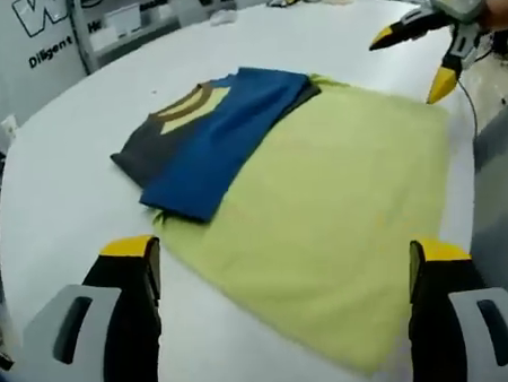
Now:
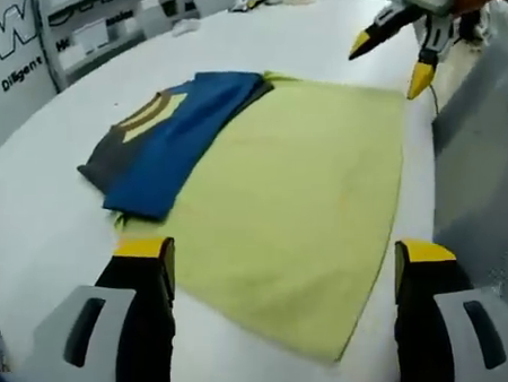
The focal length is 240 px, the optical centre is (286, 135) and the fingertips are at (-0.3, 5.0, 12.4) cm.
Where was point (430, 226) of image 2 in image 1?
[467, 247]
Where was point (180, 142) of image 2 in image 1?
[225, 140]
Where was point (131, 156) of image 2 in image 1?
[170, 149]
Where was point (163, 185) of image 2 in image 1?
[207, 185]
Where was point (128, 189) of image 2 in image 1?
[168, 185]
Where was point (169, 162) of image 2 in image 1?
[214, 160]
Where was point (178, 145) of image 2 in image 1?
[224, 143]
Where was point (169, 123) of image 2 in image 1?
[213, 119]
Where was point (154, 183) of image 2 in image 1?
[197, 182]
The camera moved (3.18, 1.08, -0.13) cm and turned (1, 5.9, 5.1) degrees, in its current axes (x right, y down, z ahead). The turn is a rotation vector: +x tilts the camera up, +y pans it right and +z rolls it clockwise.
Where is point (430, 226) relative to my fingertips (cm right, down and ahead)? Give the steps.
Same point in image 1: (467, 247)
Lens distortion: too large to triangulate
Depth by eye ≈ 17.8 cm
Right of the camera ≈ 13.1 cm
Down from the camera ≈ 8.2 cm
Offset = (right, down, depth) − fingertips = (13.1, 8.2, 17.8) − (-0.3, 5.0, 12.4) = (13.4, 3.2, 5.4) cm
Between the fingers? no
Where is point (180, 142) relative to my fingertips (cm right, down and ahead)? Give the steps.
Same point in image 1: (225, 140)
Lens distortion: too large to triangulate
Depth by eye ≈ 29.4 cm
Right of the camera ≈ -14.0 cm
Down from the camera ≈ 0.9 cm
Offset = (right, down, depth) − fingertips = (-14.0, 0.9, 29.4) − (-0.3, 5.0, 12.4) = (-13.7, -4.1, 17.0) cm
Between the fingers? no
